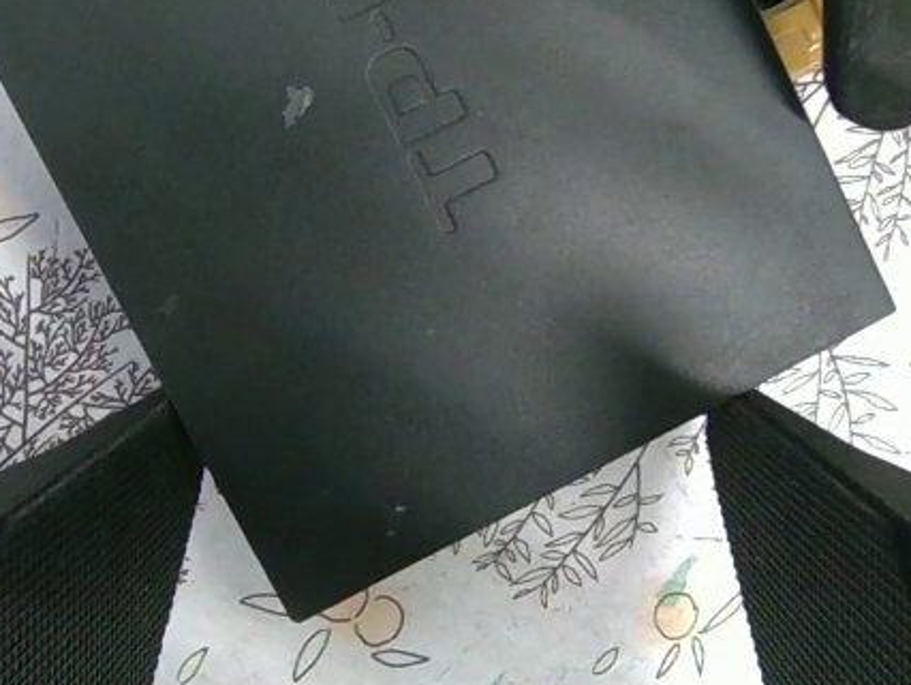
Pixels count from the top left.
the yellow plug located at [794, 18] left-right offset from the jaws (inches) = 2.2 right
TCP advance needed to reach the yellow plug located at [794, 18] (inches) = 1.9
